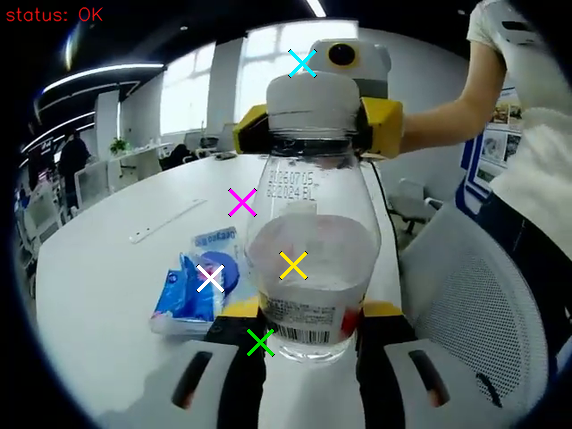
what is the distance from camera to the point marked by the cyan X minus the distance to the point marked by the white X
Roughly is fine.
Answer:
about 165 centimeters
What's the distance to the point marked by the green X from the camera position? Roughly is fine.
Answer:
about 8 centimeters
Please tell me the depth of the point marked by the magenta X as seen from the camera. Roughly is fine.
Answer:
about 56 centimeters
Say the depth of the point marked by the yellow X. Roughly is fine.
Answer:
about 6 centimeters
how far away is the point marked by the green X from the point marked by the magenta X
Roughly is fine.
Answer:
about 52 centimeters
